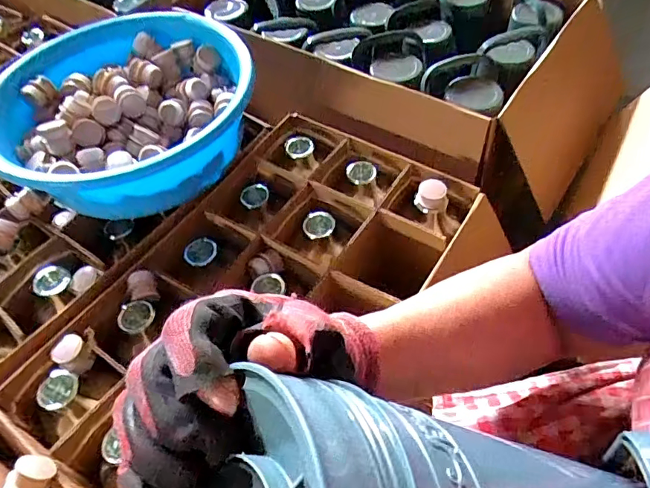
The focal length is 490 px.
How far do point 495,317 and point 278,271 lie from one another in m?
0.399

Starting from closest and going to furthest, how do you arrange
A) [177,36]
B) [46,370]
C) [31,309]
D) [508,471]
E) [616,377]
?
[508,471] < [616,377] < [46,370] < [31,309] < [177,36]

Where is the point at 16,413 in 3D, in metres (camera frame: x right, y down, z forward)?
(-0.362, 0.200, 0.592)

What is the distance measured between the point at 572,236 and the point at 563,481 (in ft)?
0.486

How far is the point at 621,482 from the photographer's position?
0.284 m

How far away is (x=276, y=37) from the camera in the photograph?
81.7 centimetres

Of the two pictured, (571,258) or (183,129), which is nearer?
(571,258)

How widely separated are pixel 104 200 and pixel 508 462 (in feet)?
1.872

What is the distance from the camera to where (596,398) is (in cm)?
38.7

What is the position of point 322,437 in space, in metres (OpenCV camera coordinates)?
(-0.001, 0.060, 0.152)

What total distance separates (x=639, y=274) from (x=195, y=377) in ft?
0.777

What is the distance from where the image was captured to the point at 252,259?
2.214ft

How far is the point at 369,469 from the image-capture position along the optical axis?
151 millimetres

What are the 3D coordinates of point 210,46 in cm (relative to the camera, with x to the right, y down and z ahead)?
(-17.8, -30.9, 76.9)

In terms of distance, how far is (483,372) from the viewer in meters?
0.329

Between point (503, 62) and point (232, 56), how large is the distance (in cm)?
42.1

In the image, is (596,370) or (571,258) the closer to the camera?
(571,258)

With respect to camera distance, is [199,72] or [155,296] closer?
[155,296]

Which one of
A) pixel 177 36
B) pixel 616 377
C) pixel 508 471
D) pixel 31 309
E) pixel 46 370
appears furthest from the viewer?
pixel 177 36

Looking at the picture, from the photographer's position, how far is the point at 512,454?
0.248m

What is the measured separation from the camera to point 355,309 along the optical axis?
0.638m

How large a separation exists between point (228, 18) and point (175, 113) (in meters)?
0.301

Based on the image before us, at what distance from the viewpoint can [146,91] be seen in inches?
29.54
